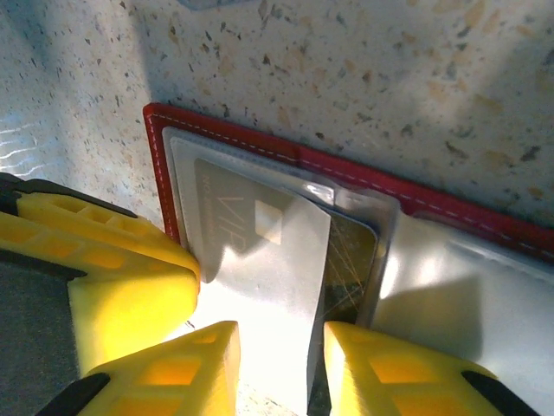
If a detector's box slid from the pale credit card located at (x=260, y=252) onto the dark card located at (x=351, y=260) by mistake, did it slide right or left?
right
Which should a helper touch first if told to work through the objects from left to right in this photo, the dark card located at (x=351, y=260) or the pale credit card located at (x=260, y=252)?
the pale credit card
